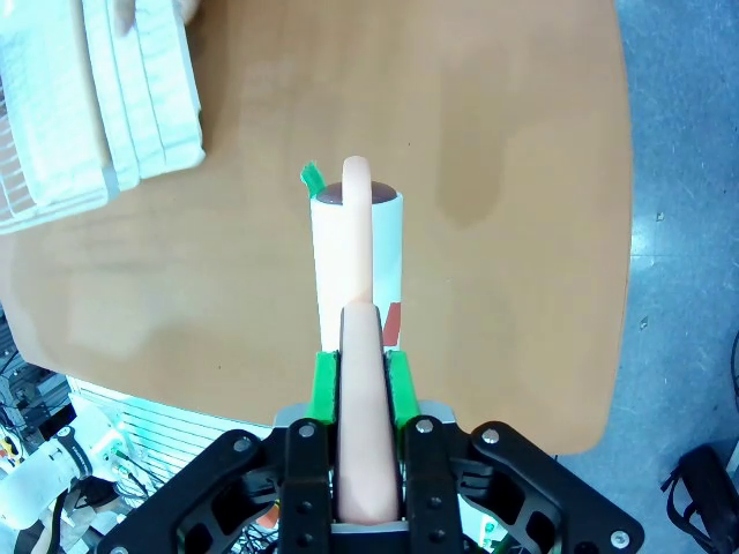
Input: Which is farther out, the table at (x=507, y=140) or the point at (x=621, y=457)?
Options: the table at (x=507, y=140) | the point at (x=621, y=457)
Output: the point at (x=621, y=457)
Input: In terms of depth, which comes first from the camera: the point at (x=168, y=49) or the lint roller at (x=359, y=253)?
Options: the lint roller at (x=359, y=253) | the point at (x=168, y=49)
Output: the lint roller at (x=359, y=253)
Input: Checking: how far is the lint roller at (x=359, y=253) from the table at (x=507, y=140)?
Options: 0.121 m | 0.220 m | 0.066 m
Output: 0.220 m
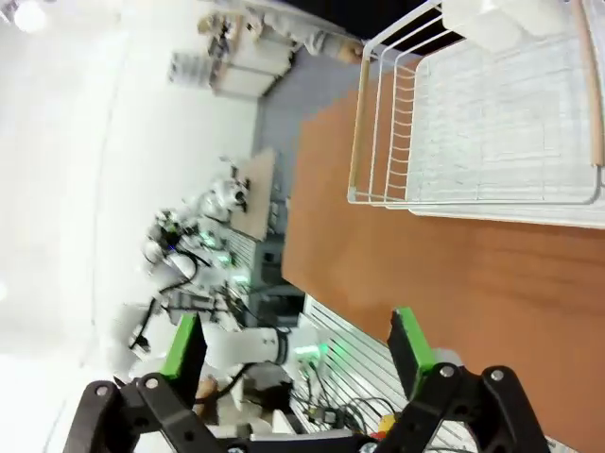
Input: Which is farther out, the point at (x=313, y=84) or the point at (x=202, y=164)?
Options: the point at (x=313, y=84) | the point at (x=202, y=164)
Output: the point at (x=202, y=164)
Input: In terms of depth, which comes first from the camera: the point at (x=20, y=264) or the table at (x=454, y=284)?
Options: the point at (x=20, y=264) | the table at (x=454, y=284)
Output: the table at (x=454, y=284)
Input: Checking: how far is the table at (x=454, y=284) from the point at (x=313, y=84)?
Options: 3.685 m | 2.311 m
Output: 3.685 m
